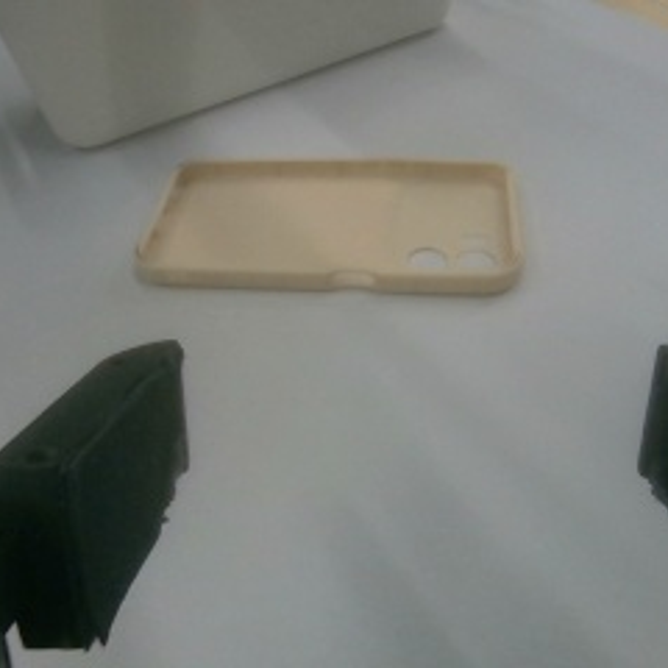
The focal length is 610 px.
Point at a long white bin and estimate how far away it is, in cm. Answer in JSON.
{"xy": [126, 62], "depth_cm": 31.4}
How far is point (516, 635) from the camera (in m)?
0.169
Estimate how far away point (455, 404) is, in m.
0.218
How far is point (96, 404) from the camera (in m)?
0.078
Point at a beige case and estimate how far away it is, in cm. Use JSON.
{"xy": [391, 226], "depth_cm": 28.2}
